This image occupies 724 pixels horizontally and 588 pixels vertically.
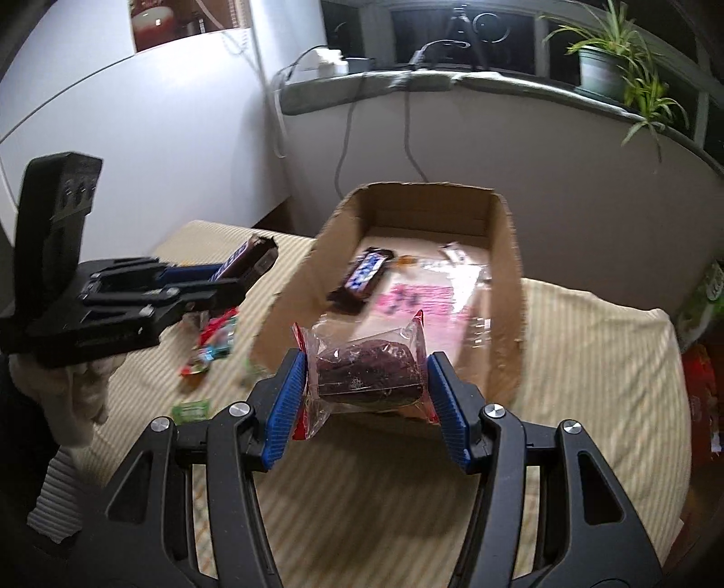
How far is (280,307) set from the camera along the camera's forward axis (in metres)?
0.21

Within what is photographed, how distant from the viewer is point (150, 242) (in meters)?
0.43

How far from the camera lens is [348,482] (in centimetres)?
15.8

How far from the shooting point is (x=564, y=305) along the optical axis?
229 mm

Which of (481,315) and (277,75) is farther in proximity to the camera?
(277,75)

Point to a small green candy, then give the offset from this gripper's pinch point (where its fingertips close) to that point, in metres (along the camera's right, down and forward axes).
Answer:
(192, 410), offset (-0.156, 0.076, 0.070)

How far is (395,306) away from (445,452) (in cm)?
11.8

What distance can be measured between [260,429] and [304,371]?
0.04 meters

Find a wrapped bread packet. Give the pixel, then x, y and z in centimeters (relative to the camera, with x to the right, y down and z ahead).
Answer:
[448,303], at (6.4, 1.4, 20.3)

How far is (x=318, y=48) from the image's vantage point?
0.45 meters

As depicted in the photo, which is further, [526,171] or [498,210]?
[526,171]

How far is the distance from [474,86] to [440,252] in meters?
0.34

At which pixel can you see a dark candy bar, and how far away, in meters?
[364, 276], 0.266 meters

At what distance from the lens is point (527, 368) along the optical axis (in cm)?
19.7

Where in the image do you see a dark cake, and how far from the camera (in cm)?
[367, 371], 10.9 cm

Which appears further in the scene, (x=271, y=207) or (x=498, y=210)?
(x=271, y=207)

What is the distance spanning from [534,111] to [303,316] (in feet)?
1.63

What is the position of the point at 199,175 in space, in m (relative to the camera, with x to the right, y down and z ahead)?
(-0.357, -0.240, 0.496)

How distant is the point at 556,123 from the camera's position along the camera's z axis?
1.116 feet

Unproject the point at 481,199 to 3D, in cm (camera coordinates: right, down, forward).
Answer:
(13.6, -10.0, 29.1)

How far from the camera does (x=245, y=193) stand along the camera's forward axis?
24.71 inches
